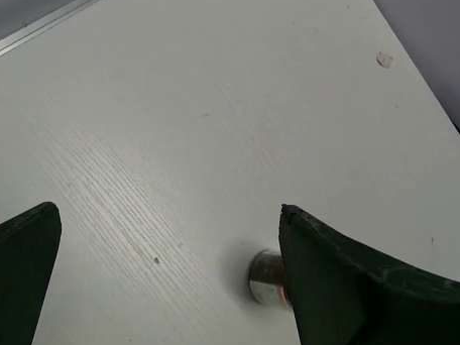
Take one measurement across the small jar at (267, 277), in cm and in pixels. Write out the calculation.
Real span ≈ 5.6 cm
Endpoints: (263, 251), (271, 304)
Apparent span = √((271 - 263)² + (304 - 251)²) = 54 px
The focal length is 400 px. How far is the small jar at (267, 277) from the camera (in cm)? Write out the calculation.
Distance from the camera = focal length × real span / apparent span = 400 × 5.6 / 54 = 41.5 cm
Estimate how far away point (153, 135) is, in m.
0.422
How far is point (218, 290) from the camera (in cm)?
42.3
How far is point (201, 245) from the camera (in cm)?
42.3
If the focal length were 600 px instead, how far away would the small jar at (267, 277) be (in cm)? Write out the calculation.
Distance from the camera = focal length × real span / apparent span = 600 × 5.6 / 54 = 62.2 cm
